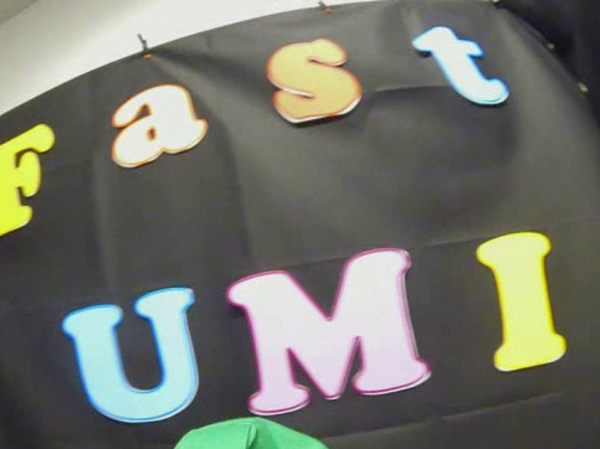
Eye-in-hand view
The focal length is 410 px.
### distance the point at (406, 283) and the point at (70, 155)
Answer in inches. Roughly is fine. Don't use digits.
Thirty-five inches

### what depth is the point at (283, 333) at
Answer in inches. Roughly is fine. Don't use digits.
Thirty inches

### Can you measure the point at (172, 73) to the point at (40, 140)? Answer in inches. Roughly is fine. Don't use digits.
Seventeen inches

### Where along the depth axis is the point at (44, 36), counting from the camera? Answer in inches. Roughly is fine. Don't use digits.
Fifty-seven inches

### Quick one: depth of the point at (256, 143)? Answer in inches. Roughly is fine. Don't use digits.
Thirty-five inches

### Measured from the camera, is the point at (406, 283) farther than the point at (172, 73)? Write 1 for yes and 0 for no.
0

